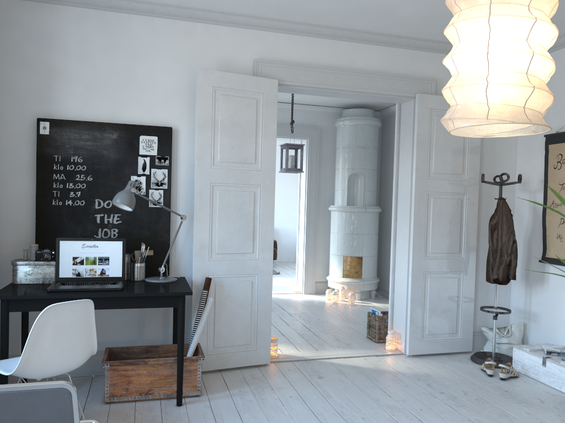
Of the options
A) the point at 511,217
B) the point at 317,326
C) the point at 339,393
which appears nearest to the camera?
the point at 339,393

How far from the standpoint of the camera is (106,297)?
10.0ft

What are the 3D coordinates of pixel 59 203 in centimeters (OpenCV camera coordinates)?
(-163, -12, 357)

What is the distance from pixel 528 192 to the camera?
4.55 m

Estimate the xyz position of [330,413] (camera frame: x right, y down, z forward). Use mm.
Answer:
(311, 1245, 3151)

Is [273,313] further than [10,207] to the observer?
Yes

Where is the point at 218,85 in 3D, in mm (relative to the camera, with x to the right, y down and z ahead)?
(-489, -1037, 3757)

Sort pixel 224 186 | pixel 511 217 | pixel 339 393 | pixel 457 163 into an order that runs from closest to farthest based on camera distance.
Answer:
pixel 339 393
pixel 224 186
pixel 511 217
pixel 457 163

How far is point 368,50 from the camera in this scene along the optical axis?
4.24m

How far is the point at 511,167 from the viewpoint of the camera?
4691mm

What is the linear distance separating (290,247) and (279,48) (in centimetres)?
771

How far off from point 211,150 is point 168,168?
1.19 feet

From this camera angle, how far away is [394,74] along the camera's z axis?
4.32m

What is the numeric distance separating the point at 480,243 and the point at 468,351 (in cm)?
103

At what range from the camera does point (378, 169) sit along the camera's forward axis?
25.0ft

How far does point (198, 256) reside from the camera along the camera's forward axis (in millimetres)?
3746

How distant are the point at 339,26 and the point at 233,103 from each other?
112cm

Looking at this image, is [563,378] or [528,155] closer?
[563,378]

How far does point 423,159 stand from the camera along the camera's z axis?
433 cm

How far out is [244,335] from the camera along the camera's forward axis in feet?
12.9

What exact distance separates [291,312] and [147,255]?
2.74m

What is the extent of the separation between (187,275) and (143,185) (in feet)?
2.59

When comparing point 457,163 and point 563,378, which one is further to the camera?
point 457,163
